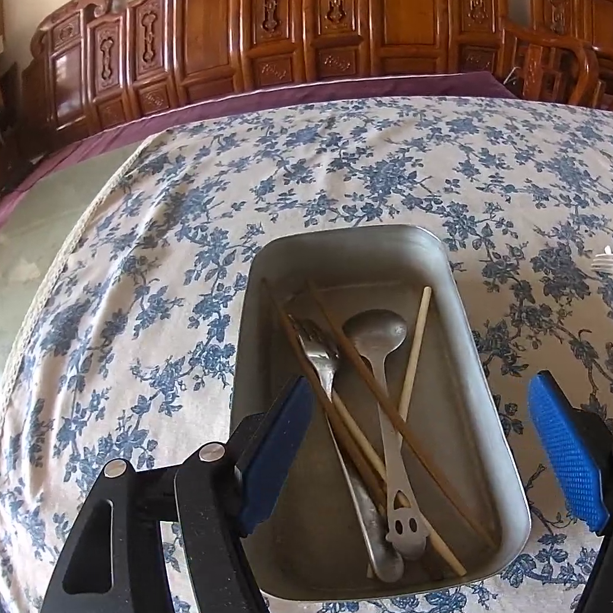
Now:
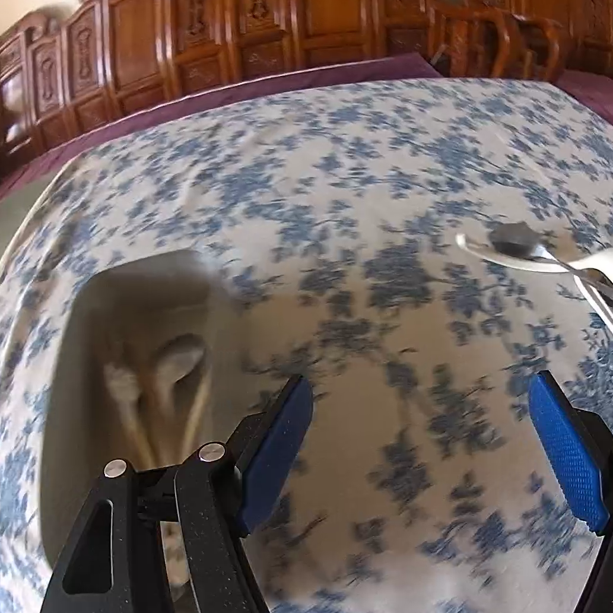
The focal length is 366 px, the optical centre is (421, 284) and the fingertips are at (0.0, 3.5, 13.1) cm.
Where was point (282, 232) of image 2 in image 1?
[448, 225]
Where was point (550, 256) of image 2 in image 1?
out of view
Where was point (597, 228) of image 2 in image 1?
out of view
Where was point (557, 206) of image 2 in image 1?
out of view
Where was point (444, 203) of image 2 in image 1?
[578, 216]
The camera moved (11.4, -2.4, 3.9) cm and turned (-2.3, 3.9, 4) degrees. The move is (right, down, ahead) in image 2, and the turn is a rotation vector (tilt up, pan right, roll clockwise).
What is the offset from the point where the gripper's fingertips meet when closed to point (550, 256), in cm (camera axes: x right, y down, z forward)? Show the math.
Match in image 1: out of view, so can't triangulate
Estimated depth ~ 28.1 cm
Right of the camera ~ 10.4 cm
Down from the camera ~ -2.3 cm
From the fingertips = (right, down, depth) - fingertips = (10.4, -2.3, 28.1) - (0.0, 3.5, 13.1) = (10.4, -5.8, 15.0) cm
Is that point where the fingertips would close? no
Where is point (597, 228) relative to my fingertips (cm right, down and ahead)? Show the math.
Match in image 1: out of view, so can't triangulate
Estimated depth ~ 31.9 cm
Right of the camera ~ 16.8 cm
Down from the camera ~ -5.4 cm
From the fingertips = (right, down, depth) - fingertips = (16.8, -5.4, 31.9) - (0.0, 3.5, 13.1) = (16.8, -8.9, 18.8) cm
Is that point where the fingertips would close? no
